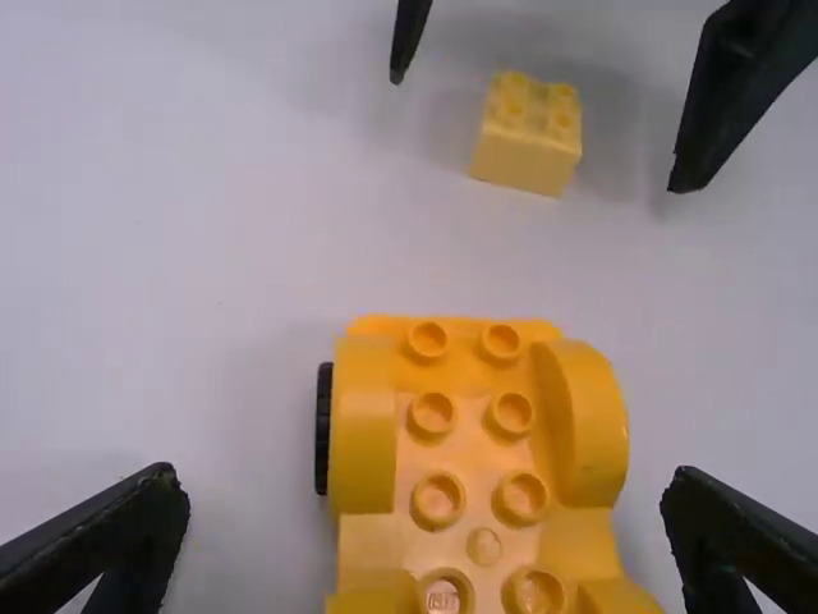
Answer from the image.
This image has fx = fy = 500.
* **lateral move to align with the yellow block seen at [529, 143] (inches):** right 1.3
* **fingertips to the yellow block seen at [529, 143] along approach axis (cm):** 9.2
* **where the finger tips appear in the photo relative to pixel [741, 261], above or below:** below
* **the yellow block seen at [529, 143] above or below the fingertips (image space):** above
